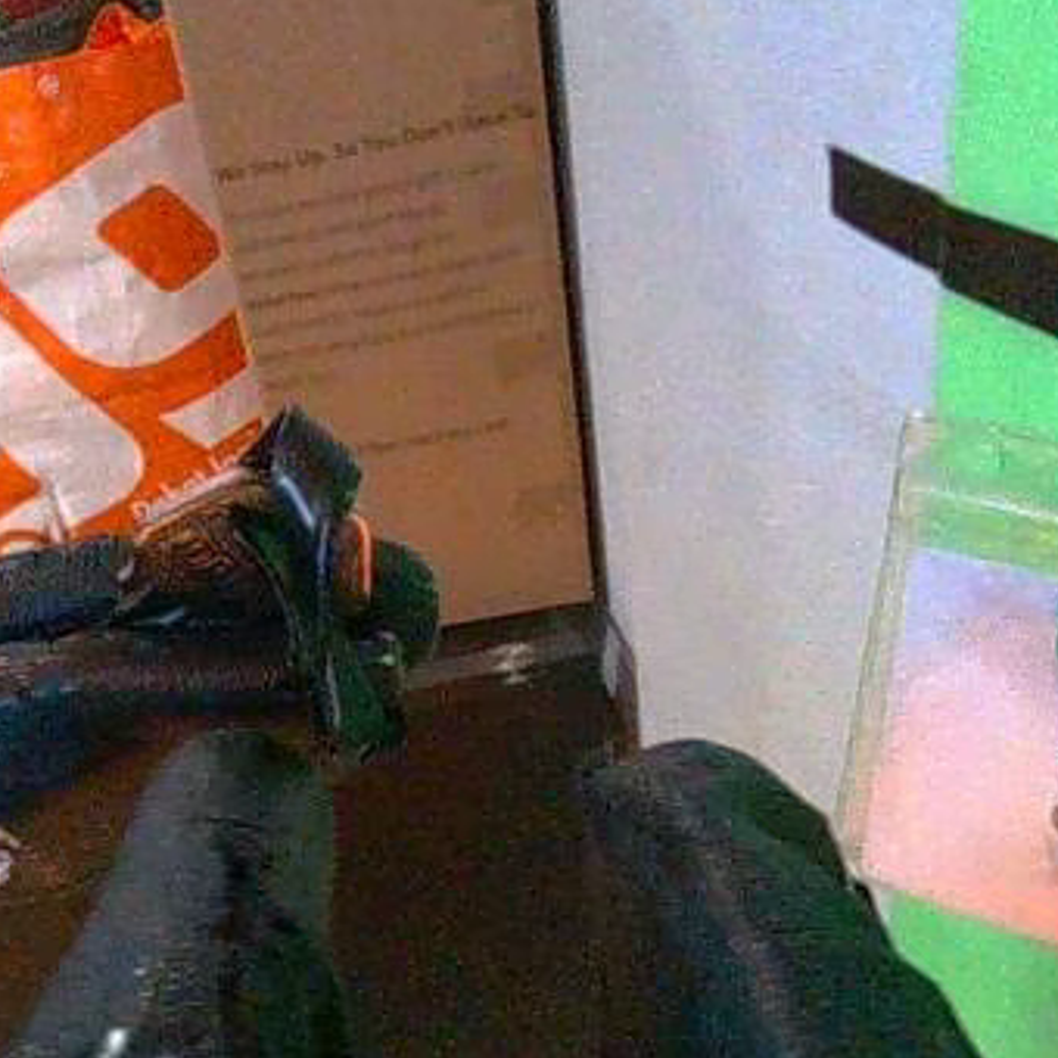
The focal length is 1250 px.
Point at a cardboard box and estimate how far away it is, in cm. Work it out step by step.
Location: (368, 76)
Edge pixels: (243, 289), (559, 258)
Apparent span = √((559 - 243)² + (289 - 258)²) = 318 px
Real span ≈ 15.1 cm
Depth = focal length × real span / apparent span = 1250 × 15.1 / 318 = 59.4 cm
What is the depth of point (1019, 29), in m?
0.226
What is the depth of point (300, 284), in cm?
59.6
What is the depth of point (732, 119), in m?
0.371
